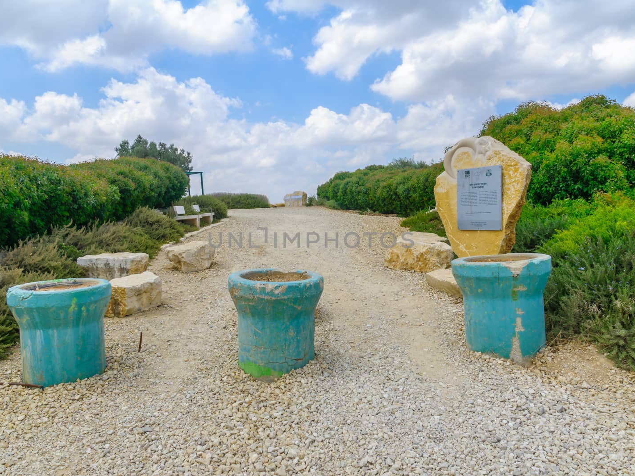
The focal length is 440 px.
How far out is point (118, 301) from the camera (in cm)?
568

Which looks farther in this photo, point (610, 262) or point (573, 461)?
point (610, 262)

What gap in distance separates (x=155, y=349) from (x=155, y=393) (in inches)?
40.6

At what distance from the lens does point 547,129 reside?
10927 mm

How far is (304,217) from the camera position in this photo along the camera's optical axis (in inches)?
619

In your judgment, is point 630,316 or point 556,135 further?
point 556,135

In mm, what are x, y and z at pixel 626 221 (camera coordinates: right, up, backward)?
(3955, 211, -5667)

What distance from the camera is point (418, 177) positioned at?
1517cm

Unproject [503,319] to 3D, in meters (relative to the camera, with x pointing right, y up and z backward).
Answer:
(1.77, -0.78, -4.19)

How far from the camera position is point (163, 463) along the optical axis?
2.79 metres

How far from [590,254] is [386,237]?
6.13m

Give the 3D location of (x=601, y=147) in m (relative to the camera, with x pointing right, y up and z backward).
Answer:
(5.69, 1.82, -8.86)

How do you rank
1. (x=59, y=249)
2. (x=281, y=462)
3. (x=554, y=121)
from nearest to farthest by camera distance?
(x=281, y=462) → (x=59, y=249) → (x=554, y=121)

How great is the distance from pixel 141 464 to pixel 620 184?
30.6 feet

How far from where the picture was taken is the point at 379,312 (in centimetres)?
588

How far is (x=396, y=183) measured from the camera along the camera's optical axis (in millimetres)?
16338

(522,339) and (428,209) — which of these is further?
(428,209)

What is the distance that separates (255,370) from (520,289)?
2.51 m

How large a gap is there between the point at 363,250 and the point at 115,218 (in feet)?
20.7

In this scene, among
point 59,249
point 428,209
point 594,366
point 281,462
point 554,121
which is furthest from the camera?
point 428,209

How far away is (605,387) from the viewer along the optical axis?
3778 millimetres

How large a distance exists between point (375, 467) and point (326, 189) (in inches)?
928

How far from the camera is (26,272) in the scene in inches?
248
